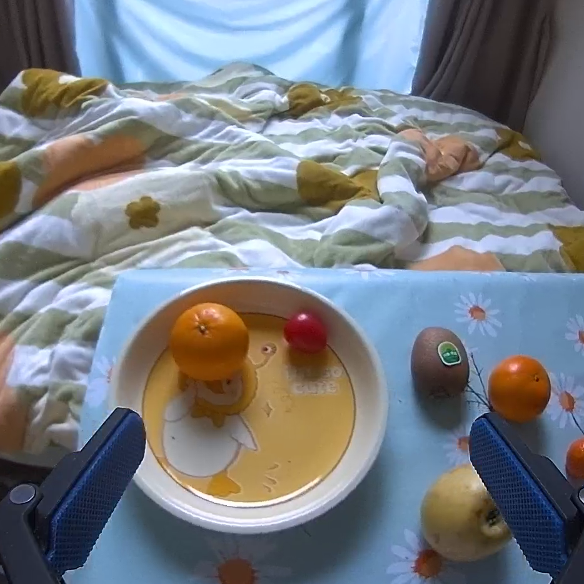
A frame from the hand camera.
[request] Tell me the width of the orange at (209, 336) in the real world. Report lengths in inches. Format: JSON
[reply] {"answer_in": 2.3}
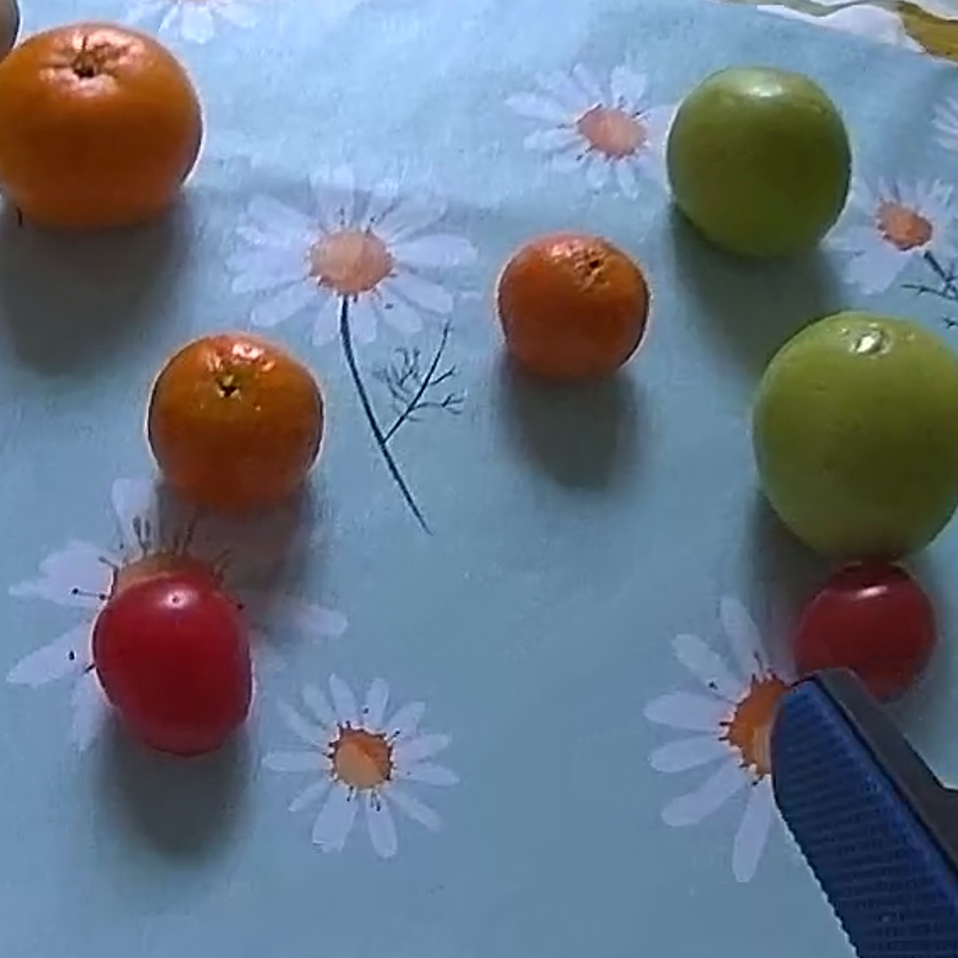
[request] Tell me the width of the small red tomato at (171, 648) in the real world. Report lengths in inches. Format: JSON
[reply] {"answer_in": 1.2}
